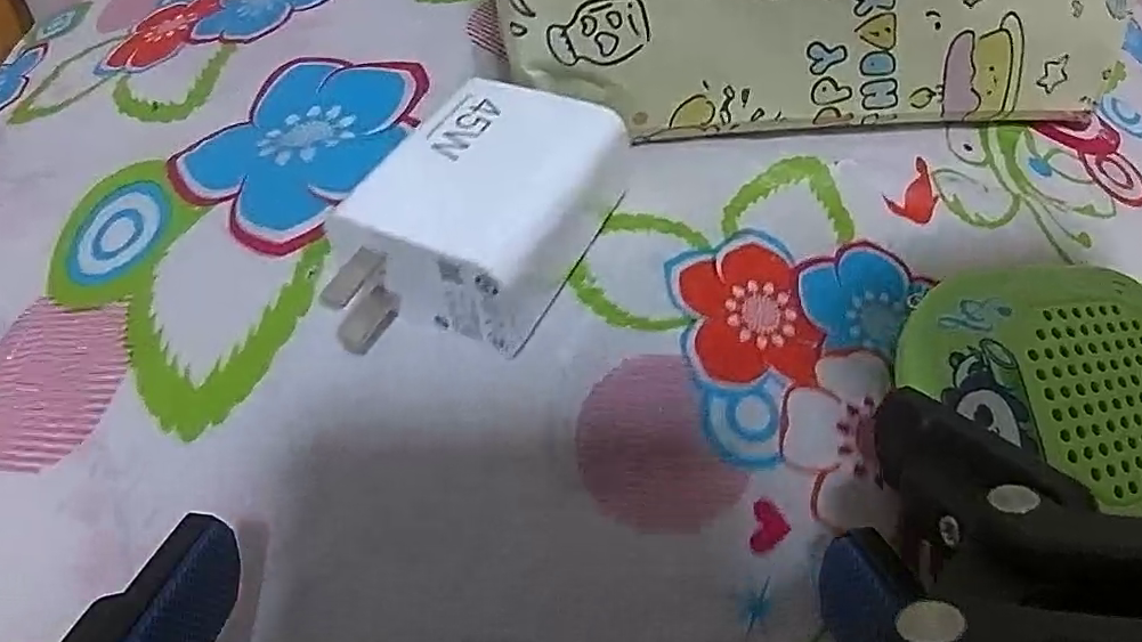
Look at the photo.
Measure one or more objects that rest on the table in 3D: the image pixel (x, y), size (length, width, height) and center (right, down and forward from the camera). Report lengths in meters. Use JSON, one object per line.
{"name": "white power adapter", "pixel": [472, 226], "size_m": [0.065, 0.048, 0.026], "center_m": [-0.021, -0.022, 0.153]}

